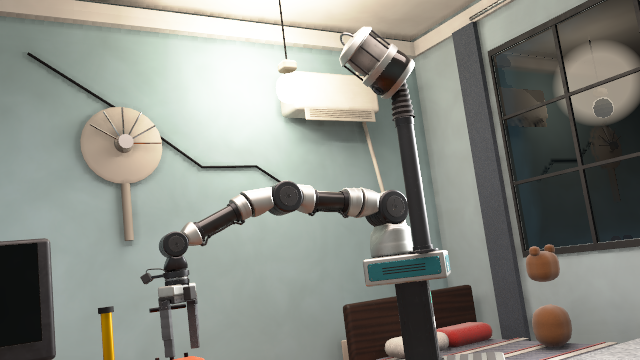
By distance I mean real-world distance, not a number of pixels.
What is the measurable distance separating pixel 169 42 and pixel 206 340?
5.797 feet

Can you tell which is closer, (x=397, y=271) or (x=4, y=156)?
(x=397, y=271)

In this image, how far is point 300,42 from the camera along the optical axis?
3896mm

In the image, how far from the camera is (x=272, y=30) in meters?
3.802

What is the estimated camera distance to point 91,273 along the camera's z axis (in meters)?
3.019

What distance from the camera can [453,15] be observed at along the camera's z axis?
13.434 feet

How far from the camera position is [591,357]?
7.540 feet

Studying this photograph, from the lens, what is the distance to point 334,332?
144.56 inches

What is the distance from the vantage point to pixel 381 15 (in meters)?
3.971

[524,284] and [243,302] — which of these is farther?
[524,284]

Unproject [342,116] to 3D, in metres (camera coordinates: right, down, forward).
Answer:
(0.146, -0.413, 3.760)

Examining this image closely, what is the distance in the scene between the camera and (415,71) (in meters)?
4.460

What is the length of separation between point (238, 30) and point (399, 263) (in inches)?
95.87

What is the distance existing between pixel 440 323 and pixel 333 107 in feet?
5.082

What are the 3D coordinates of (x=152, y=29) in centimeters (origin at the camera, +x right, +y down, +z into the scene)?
(-98.8, -88.8, 341.4)

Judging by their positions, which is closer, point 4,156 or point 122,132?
point 4,156

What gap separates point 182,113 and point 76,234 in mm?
919

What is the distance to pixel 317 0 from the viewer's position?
3.632 meters

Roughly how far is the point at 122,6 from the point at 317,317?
7.186ft

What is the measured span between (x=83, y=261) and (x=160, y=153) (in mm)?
718

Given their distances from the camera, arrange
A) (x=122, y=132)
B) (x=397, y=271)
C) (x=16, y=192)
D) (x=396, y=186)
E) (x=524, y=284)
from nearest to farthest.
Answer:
(x=397, y=271), (x=16, y=192), (x=122, y=132), (x=524, y=284), (x=396, y=186)

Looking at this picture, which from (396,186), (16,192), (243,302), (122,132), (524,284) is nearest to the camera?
(16,192)

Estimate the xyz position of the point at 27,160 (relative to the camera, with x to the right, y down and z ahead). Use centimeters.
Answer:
(-150.1, -10.0, 296.9)
